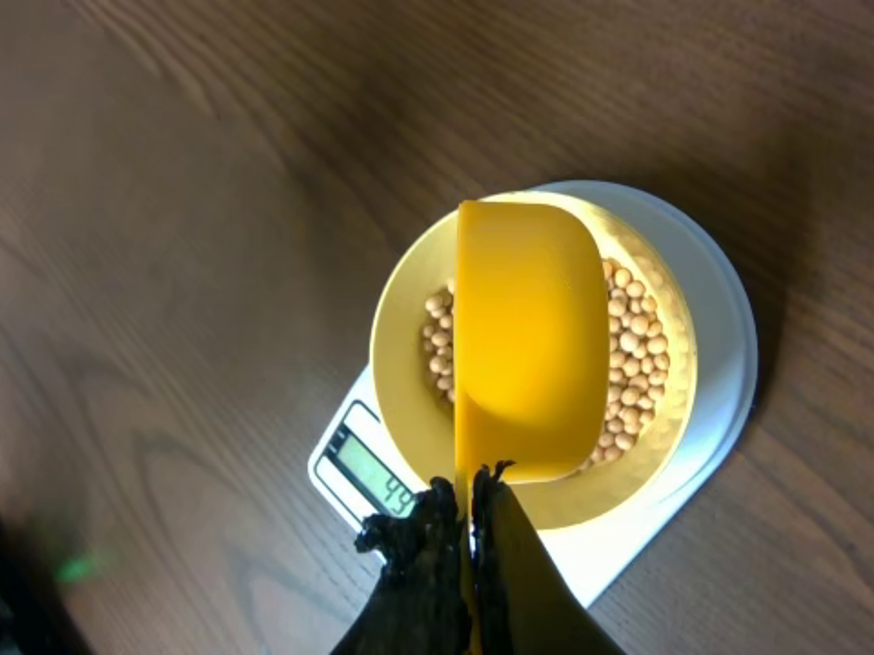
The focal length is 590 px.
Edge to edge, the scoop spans 30 millimeters.
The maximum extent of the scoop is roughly 56 millimeters.
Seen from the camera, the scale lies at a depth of 310 millimeters.
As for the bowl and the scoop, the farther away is the bowl.
